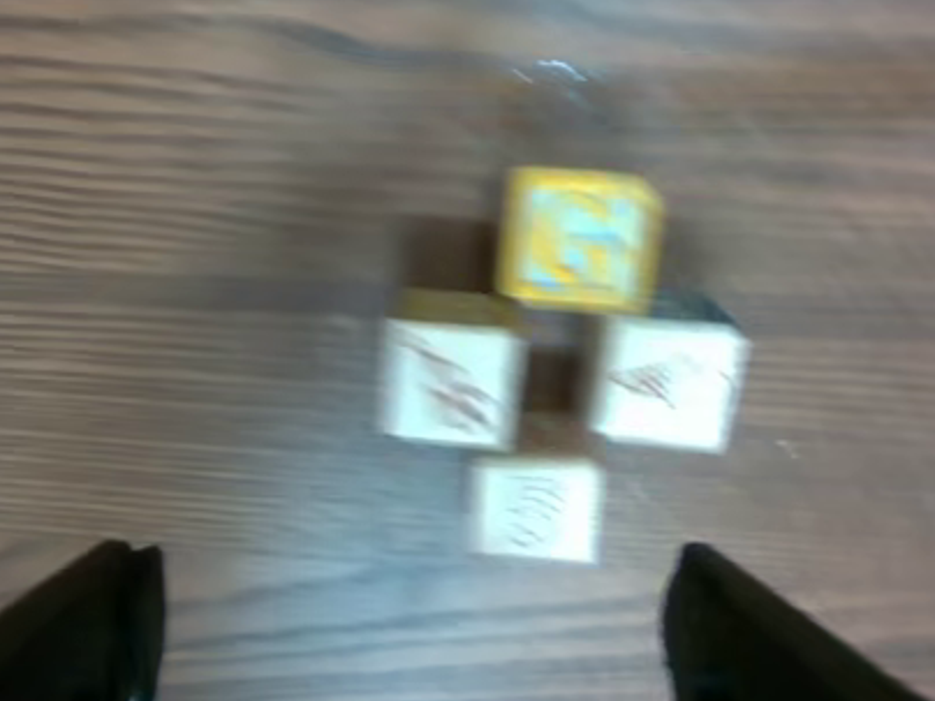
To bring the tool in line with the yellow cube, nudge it right.
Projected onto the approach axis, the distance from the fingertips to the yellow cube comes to 3.4 inches.
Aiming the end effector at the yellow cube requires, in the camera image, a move up.
